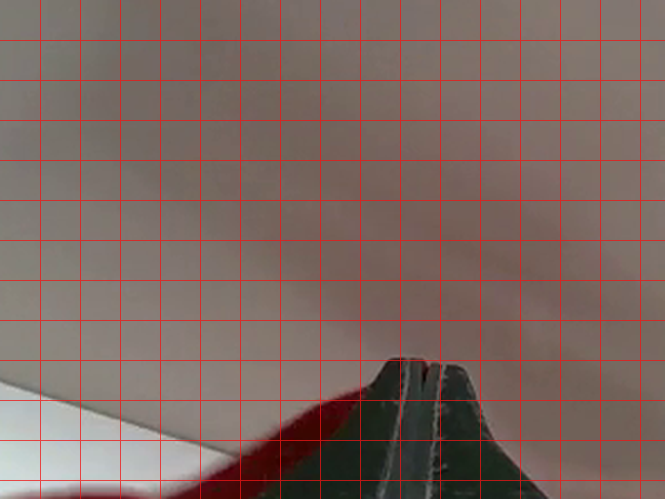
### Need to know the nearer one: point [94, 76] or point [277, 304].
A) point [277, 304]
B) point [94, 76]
B

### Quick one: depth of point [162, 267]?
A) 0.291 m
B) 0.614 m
B

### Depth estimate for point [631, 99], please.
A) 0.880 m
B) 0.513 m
B

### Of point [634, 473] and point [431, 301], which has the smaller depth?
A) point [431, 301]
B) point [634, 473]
A

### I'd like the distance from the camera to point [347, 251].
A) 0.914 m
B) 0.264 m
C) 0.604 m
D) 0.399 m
C

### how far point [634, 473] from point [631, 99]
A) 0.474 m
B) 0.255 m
A

